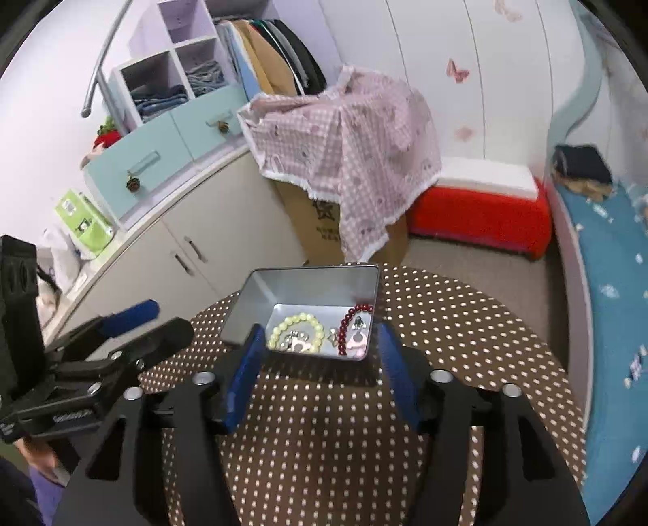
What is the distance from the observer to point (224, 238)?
0.914m

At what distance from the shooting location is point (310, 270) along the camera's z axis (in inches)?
9.84

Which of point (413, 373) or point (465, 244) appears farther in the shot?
point (465, 244)

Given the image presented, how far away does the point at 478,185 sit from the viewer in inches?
36.66

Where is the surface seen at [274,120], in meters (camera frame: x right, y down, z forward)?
(-0.163, -0.547, 0.792)

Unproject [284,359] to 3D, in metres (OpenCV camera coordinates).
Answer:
(-0.029, 0.076, 0.200)

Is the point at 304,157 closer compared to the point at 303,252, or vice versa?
the point at 304,157

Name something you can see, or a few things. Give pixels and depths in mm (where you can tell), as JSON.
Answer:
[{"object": "silver metal tin", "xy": [259, 295], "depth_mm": 283}, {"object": "pink checked cloth", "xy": [348, 133], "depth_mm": 661}, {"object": "pale yellow bead bracelet", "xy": [297, 327]}, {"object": "round brown polka-dot table", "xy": [465, 323], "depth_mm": 222}, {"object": "dark red bead bracelet", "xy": [352, 323]}, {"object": "pink charm", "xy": [356, 344], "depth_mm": 243}]

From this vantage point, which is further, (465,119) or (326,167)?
(465,119)

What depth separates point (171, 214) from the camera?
72.3 cm

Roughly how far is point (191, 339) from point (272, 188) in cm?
101.5

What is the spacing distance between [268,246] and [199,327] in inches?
32.05

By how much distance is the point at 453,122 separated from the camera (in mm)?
1017

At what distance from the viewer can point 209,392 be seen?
7.0 centimetres

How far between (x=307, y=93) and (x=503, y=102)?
40.17 inches

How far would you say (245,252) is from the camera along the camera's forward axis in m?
1.020

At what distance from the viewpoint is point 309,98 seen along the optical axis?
0.928 m

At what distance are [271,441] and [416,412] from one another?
0.194m
